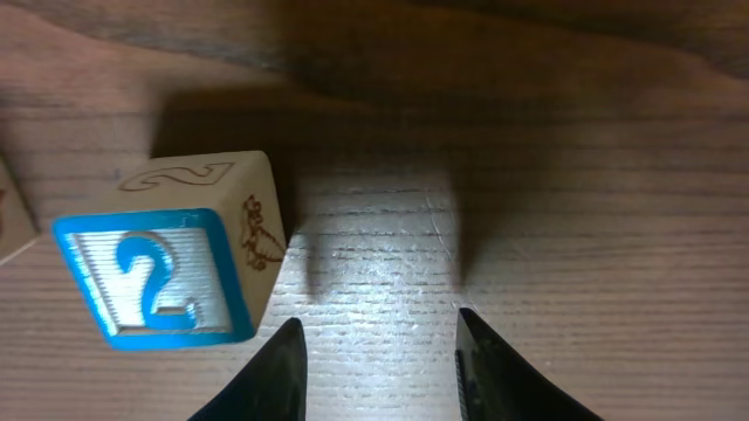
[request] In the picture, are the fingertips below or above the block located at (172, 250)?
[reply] below
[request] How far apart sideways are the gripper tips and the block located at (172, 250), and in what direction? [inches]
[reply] 1.3 in left
